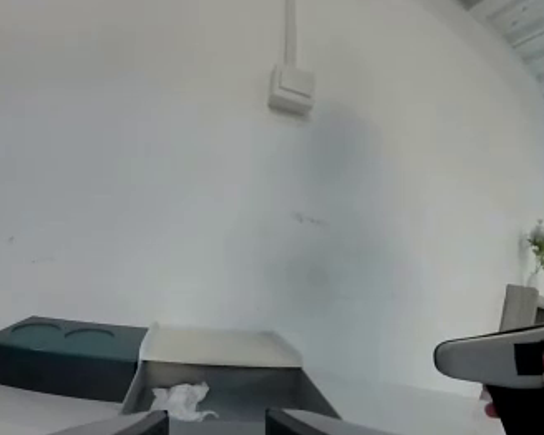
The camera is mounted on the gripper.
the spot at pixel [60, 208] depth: 14.6 in
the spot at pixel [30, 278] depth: 12.9 in
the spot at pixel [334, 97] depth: 23.9 in
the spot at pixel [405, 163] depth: 25.8 in
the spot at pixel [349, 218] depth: 22.3 in
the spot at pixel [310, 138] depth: 22.2 in
